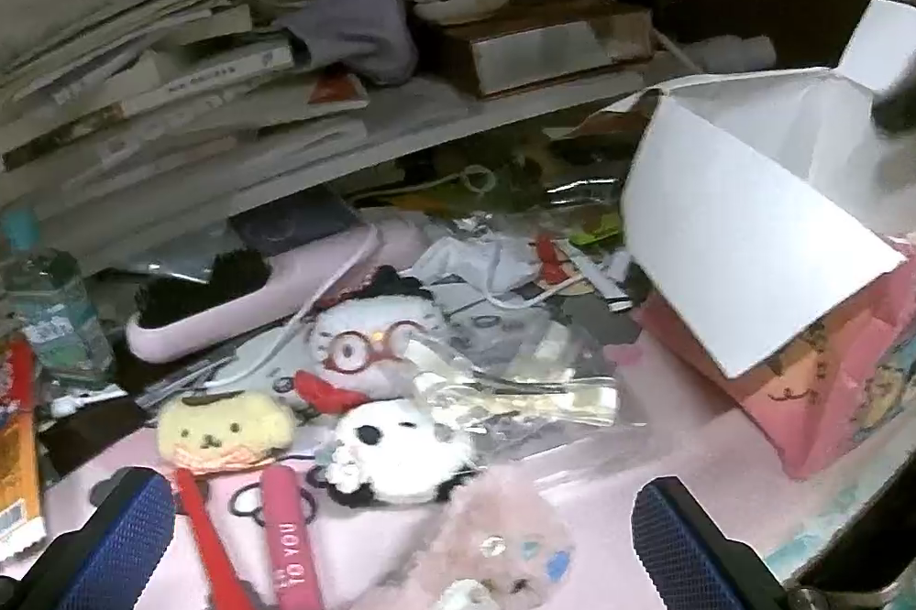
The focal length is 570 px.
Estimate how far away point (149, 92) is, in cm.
33.6
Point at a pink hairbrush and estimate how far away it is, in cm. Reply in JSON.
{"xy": [234, 299], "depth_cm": 31.4}
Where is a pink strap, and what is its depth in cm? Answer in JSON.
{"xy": [286, 547], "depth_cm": 19.8}
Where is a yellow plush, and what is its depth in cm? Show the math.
Pixel: (225, 428)
Edge pixels: (222, 396), (230, 471)
Apparent span = √((230 - 222)² + (471 - 396)²) = 75 px
Physical span ≈ 3.4 cm
Depth = focal length × physical span / apparent span = 570 × 3.4 / 75 = 25.8 cm
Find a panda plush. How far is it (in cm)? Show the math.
Pixel: (403, 451)
Edge pixels: (391, 504), (412, 401)
Apparent span = √((412 - 391)² + (504 - 401)²) = 105 px
Physical span ≈ 4.4 cm
Depth = focal length × physical span / apparent span = 570 × 4.4 / 105 = 23.9 cm
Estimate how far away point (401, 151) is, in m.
0.35
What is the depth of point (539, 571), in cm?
17.5
